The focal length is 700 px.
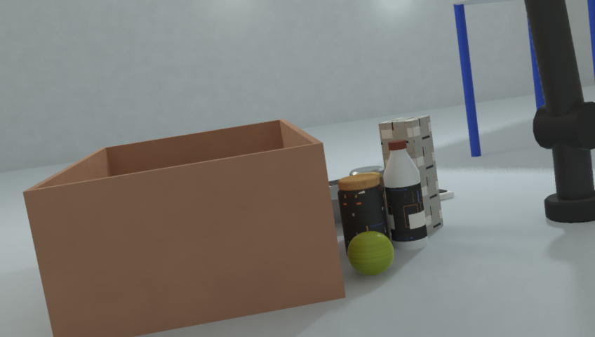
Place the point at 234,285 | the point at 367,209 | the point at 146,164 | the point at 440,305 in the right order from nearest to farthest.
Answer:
the point at 440,305, the point at 234,285, the point at 367,209, the point at 146,164

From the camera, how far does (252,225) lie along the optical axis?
94.7 cm

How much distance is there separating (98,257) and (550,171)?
110.7cm

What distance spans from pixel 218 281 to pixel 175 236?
0.277ft

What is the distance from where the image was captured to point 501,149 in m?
2.060

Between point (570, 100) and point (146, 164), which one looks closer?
point (570, 100)

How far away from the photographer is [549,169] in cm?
165.1

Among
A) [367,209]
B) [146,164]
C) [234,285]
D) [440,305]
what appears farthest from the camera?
[146,164]

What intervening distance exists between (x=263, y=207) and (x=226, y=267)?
3.83 inches

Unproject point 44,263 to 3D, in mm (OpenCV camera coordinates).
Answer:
(-335, 126, 923)

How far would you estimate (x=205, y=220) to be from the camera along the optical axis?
93.9cm

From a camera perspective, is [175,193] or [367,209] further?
[367,209]

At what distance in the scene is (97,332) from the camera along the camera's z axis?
94.2 cm

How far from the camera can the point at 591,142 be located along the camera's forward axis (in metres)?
1.154

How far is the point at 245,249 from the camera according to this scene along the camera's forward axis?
95.0cm

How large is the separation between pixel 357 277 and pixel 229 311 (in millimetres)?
210

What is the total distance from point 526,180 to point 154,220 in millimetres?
956

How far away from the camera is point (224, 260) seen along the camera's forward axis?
948 millimetres

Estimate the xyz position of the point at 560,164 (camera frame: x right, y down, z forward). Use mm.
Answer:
(447, -7, 1183)

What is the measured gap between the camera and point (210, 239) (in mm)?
943

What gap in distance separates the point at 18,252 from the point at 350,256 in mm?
945

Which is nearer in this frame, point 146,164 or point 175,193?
point 175,193

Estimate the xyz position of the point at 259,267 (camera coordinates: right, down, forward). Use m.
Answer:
(-0.052, 0.135, 0.955)
